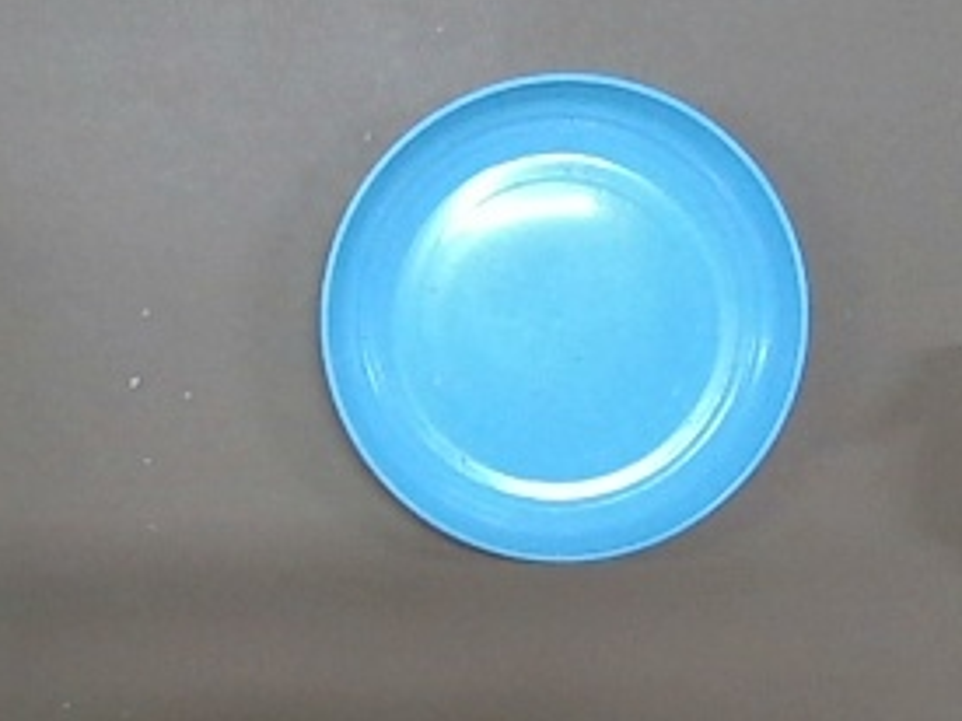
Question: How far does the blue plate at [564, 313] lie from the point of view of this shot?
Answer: The camera is separated from the blue plate at [564, 313] by 56.9 centimetres.

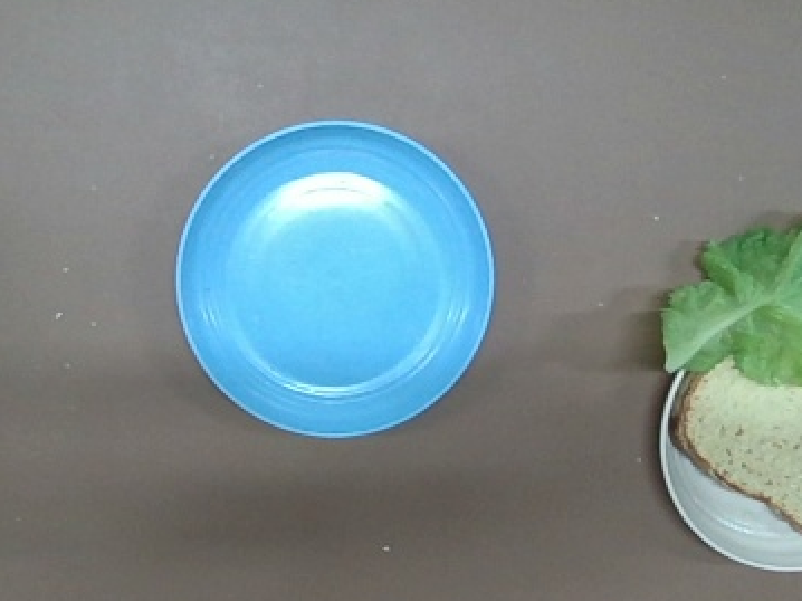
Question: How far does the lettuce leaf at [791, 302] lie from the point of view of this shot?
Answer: The camera is separated from the lettuce leaf at [791, 302] by 54.3 centimetres.

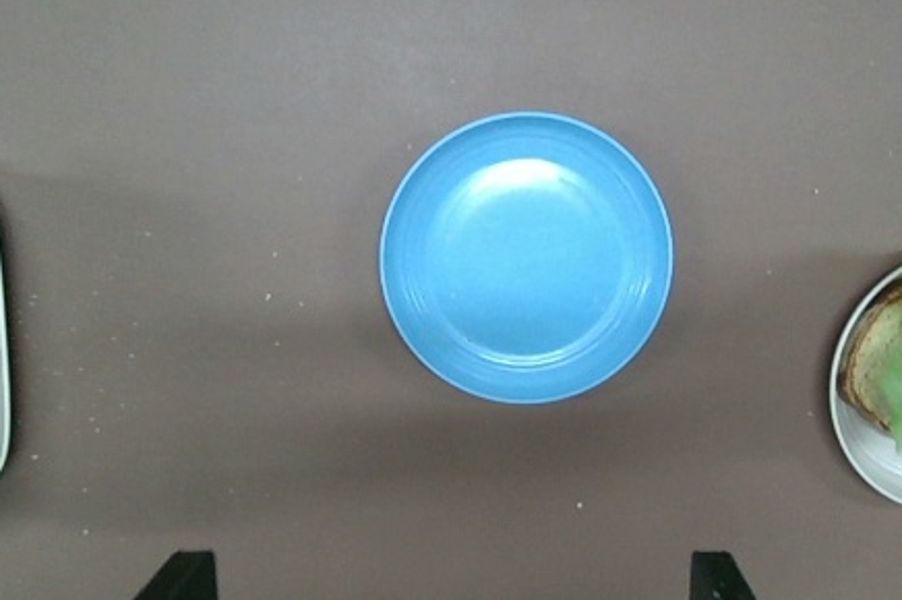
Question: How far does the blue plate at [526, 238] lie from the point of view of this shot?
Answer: The camera is separated from the blue plate at [526, 238] by 55.8 centimetres.

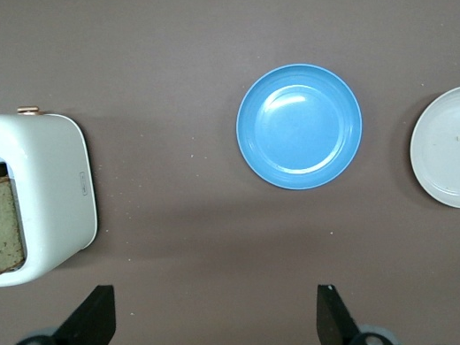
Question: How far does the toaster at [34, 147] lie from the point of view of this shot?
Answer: The camera is separated from the toaster at [34, 147] by 43.6 centimetres.

